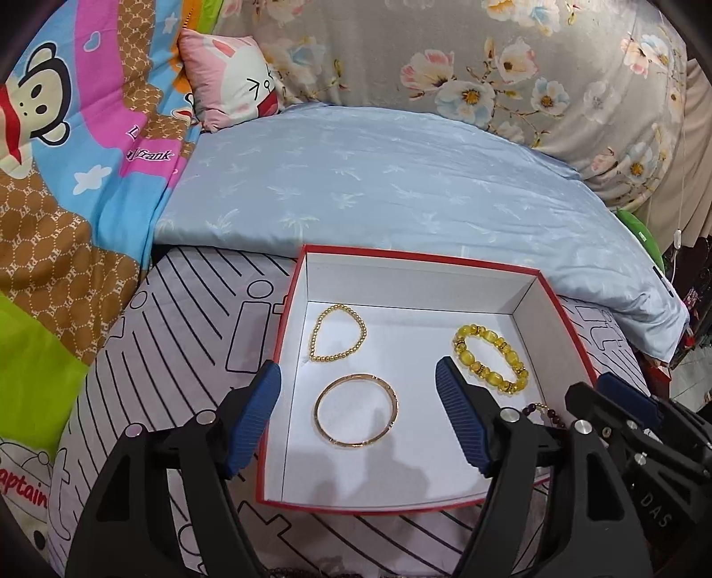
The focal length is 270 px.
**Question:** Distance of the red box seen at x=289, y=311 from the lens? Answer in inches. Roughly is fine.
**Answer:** roughly 7 in

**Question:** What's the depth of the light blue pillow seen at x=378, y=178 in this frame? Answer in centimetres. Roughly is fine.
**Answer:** roughly 39 cm

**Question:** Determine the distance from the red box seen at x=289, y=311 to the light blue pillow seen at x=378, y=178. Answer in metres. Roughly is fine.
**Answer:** roughly 0.30 m

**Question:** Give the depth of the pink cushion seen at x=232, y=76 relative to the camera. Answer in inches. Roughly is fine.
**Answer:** roughly 20 in

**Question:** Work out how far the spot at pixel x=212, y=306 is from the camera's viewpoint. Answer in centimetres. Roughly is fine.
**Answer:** roughly 23 cm

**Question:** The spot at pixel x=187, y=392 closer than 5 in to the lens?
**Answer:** no

